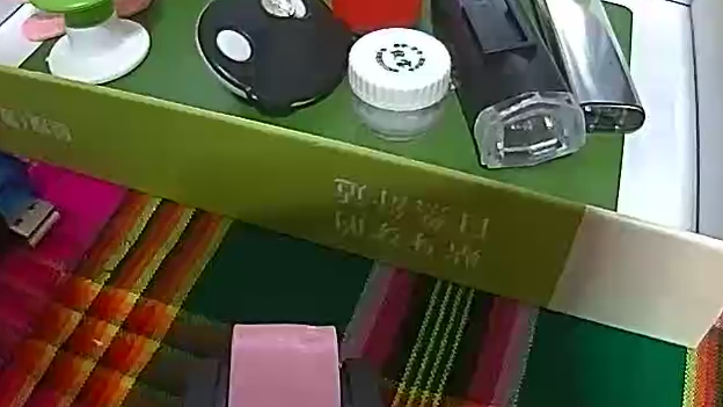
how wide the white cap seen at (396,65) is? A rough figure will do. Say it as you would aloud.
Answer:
one inch
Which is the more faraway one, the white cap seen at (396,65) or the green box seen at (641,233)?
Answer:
the white cap
